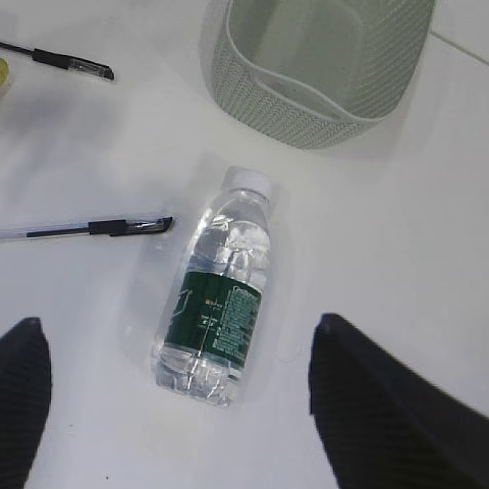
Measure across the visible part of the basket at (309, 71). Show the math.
Real size ≈ 16.0 cm
Edge pixels: (211, 74), (413, 74)
Apparent size = 413 − 211 = 202 px
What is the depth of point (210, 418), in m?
0.377
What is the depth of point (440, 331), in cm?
43.9
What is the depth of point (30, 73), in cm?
42.2
